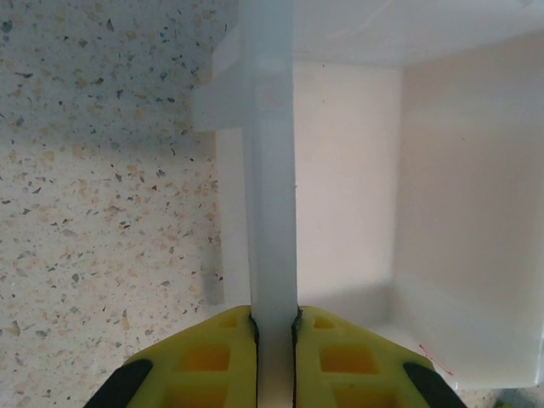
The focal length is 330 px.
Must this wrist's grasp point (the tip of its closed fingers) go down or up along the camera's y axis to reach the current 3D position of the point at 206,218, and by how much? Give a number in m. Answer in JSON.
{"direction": "up", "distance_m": 0.027}

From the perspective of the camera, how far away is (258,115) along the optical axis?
0.235ft

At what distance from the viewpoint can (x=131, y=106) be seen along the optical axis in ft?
0.44

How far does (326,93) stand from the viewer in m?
0.16

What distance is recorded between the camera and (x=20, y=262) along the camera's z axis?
128 millimetres

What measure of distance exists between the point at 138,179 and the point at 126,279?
0.04m

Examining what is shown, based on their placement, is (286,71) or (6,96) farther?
(6,96)

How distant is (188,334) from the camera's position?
7.1cm

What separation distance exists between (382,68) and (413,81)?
0.02 m

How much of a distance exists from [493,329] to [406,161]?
0.09m

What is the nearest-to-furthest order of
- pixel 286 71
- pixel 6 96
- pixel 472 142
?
pixel 286 71 → pixel 6 96 → pixel 472 142

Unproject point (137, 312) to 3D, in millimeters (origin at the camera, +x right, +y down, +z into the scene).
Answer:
(-60, 48, 146)

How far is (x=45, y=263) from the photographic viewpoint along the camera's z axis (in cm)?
13.1

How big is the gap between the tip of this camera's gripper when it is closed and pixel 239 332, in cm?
2.3

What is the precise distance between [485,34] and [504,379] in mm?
140

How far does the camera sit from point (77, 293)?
5.37 inches

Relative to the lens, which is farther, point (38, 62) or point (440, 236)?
point (440, 236)

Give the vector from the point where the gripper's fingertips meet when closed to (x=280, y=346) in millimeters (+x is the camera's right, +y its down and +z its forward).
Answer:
(1, 0, -14)

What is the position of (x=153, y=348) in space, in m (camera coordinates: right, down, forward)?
(-0.024, 0.029, 0.066)

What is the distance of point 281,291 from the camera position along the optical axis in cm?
7.8

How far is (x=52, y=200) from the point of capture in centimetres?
12.9

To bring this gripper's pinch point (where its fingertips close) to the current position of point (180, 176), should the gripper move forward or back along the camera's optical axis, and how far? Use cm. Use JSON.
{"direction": "forward", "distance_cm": 5.0}

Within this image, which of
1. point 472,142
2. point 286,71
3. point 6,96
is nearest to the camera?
point 286,71

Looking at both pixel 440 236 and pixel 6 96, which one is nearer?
pixel 6 96

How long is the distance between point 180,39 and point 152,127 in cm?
3.9

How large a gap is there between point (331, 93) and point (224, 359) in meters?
0.13

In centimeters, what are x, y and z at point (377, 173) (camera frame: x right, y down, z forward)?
(5.7, -1.6, 17.8)
